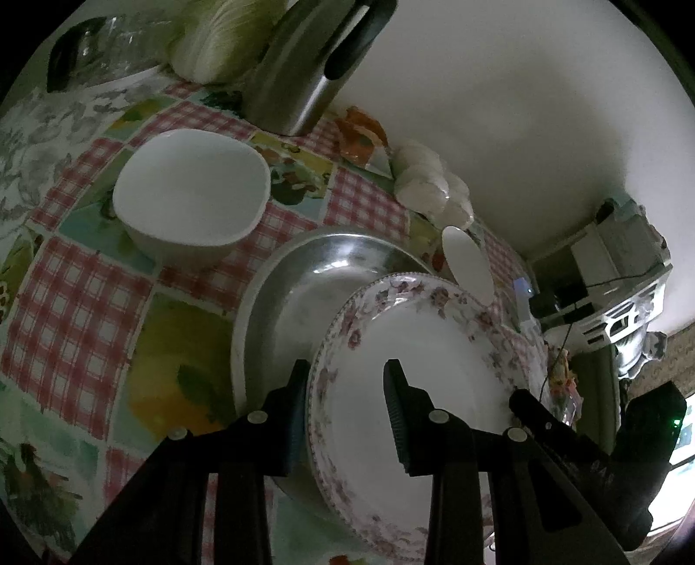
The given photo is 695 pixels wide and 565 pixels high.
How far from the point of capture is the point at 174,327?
163mm

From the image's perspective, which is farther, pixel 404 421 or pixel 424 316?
pixel 424 316

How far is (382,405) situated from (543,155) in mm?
662

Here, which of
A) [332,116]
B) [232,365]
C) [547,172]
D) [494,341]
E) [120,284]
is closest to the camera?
[232,365]

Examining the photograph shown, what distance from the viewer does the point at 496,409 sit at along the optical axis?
173mm

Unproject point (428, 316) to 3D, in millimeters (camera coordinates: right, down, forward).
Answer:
(59, 13, 185)

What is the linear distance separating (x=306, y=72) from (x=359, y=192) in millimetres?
178

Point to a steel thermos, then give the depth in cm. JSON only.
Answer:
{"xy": [313, 74], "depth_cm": 23.3}

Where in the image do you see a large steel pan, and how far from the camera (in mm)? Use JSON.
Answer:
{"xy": [304, 296], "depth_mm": 199}

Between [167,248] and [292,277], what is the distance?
0.091 metres

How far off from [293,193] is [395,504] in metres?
0.292

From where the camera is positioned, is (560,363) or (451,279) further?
(560,363)

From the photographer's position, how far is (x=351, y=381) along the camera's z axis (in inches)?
5.46

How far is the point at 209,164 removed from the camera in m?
0.180

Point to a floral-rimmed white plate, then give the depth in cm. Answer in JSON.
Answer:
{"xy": [439, 383], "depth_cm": 17.5}

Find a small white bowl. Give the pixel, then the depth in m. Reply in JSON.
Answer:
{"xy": [191, 191], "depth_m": 0.198}

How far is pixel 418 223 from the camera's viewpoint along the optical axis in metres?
0.388

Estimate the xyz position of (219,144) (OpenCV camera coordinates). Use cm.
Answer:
(-10.2, -12.4, 17.1)

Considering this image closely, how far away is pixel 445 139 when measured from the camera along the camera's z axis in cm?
46.4

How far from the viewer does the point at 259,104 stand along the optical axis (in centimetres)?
26.5

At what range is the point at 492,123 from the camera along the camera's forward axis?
0.406m
